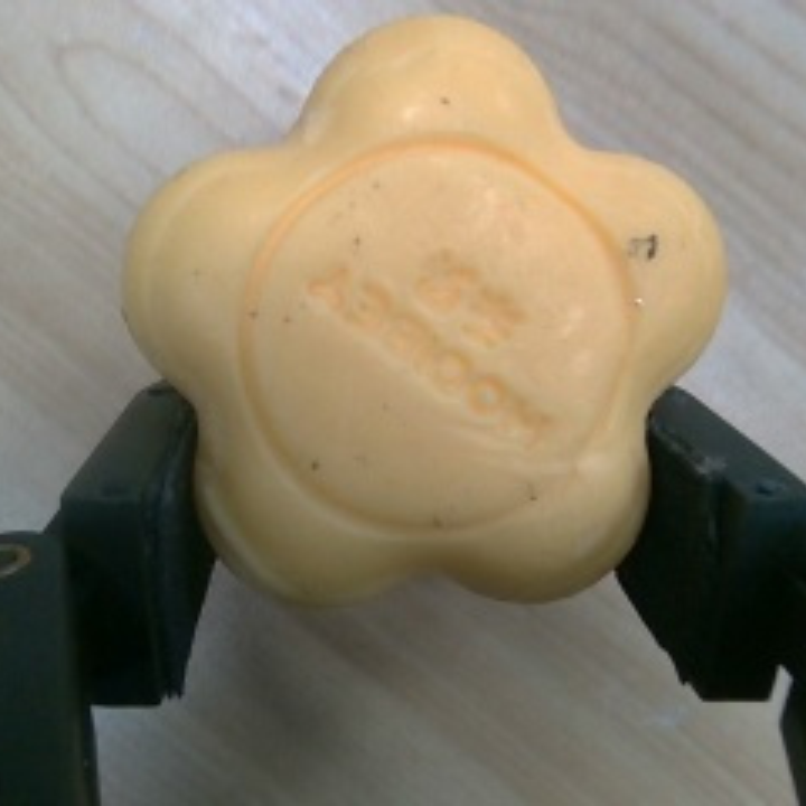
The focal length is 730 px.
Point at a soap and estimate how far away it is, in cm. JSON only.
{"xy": [428, 280], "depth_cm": 6.6}
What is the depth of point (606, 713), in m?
0.130
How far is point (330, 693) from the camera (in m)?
0.127
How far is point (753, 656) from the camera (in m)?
0.073
